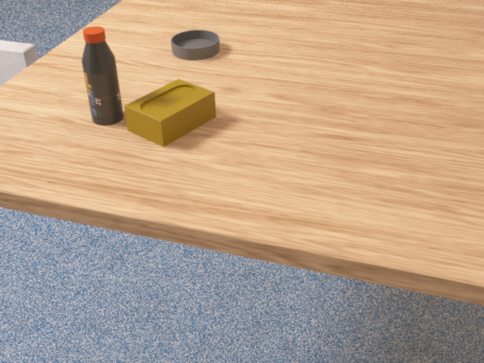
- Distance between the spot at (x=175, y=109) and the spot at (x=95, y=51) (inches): 5.3 inches
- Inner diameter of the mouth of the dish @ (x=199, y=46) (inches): 3.3 inches
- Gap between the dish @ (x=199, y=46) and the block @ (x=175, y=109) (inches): 6.3 inches
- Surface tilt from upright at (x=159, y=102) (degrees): 90 deg
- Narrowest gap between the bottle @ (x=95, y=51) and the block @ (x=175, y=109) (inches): 1.2 inches
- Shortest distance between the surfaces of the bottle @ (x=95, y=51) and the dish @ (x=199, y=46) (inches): 8.1 inches
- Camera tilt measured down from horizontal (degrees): 35 deg
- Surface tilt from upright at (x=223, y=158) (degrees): 90 deg
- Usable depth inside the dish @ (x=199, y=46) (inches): 0.7 inches
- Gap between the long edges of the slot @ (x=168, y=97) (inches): 1.5 inches
